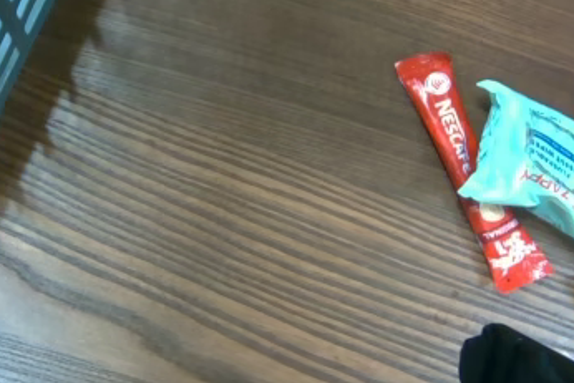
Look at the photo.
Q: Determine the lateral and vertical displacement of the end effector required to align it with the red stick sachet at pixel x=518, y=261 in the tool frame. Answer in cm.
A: 18 centimetres to the right, 12 centimetres down
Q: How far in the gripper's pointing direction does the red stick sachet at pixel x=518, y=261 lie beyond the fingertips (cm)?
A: ~19 centimetres
